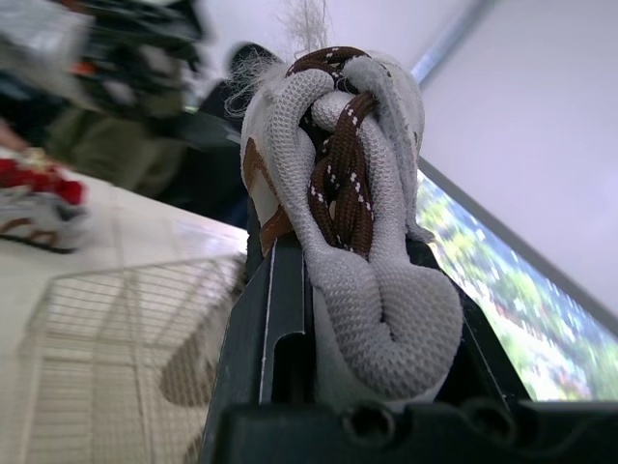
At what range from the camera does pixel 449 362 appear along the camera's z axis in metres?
0.06

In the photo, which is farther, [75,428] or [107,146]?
[107,146]

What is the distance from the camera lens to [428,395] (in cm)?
5.8

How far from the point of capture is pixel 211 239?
779mm

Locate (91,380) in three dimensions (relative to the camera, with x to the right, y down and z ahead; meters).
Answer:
(-0.231, 0.156, 0.397)

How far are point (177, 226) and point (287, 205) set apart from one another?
715mm

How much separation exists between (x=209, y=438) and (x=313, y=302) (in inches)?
1.16

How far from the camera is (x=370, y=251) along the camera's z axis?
0.227 ft

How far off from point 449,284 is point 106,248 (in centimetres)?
60.4

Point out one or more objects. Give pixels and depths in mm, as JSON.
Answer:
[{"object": "grey sneaker", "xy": [349, 192], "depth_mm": 74}]

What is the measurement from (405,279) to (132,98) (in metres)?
0.26

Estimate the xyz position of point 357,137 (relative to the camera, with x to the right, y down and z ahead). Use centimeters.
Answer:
(1.0, -2.0, 7.8)

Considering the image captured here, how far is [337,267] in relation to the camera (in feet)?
0.21

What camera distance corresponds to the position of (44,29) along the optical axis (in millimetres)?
261

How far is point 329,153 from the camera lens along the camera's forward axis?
7.8 centimetres

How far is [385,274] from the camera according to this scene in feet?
0.21

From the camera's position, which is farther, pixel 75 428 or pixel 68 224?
pixel 68 224

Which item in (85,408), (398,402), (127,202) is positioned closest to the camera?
(398,402)
